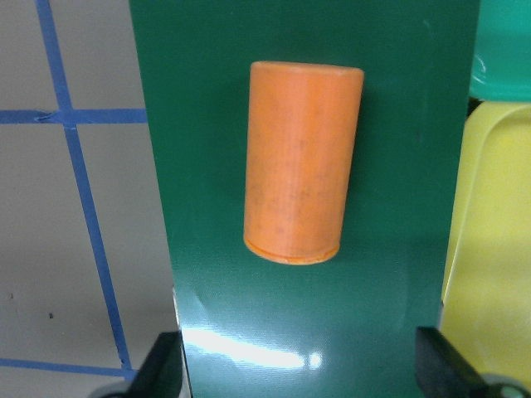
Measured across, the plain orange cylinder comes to 45 mm.
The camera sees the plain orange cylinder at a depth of 145 mm.
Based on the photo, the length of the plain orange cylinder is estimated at 84 mm.
